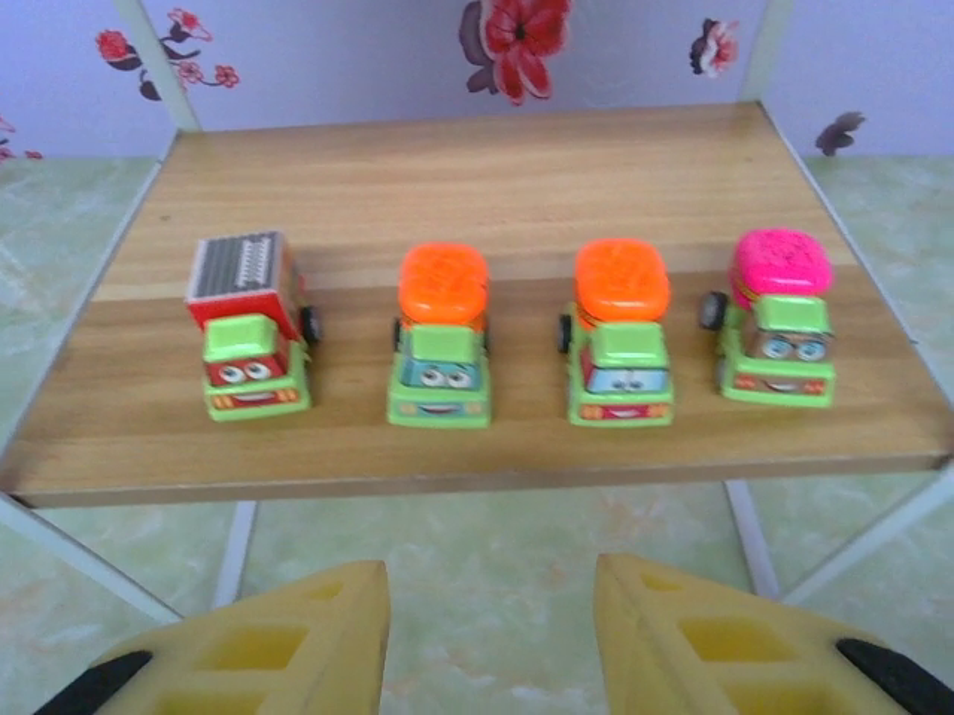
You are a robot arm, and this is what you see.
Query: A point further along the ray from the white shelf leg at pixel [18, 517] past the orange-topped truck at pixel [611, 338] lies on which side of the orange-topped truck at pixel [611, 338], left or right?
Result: right
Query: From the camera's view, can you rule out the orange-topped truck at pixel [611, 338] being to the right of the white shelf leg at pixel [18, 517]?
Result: no
